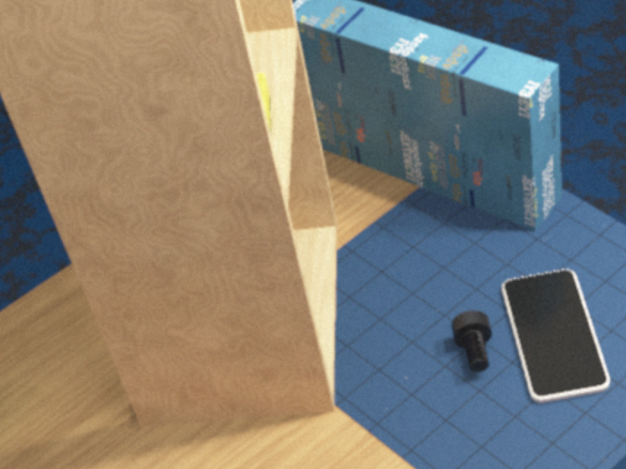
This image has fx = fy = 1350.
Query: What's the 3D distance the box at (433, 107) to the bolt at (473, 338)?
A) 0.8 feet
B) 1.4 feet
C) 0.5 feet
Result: A
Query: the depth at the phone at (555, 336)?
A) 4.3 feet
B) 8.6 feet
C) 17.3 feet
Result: A
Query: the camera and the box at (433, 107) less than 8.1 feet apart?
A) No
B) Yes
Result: B
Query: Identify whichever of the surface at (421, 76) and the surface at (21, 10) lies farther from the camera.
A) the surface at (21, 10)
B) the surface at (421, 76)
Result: B
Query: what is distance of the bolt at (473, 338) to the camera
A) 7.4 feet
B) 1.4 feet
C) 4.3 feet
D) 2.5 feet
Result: C
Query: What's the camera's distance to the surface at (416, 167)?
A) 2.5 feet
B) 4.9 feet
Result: B
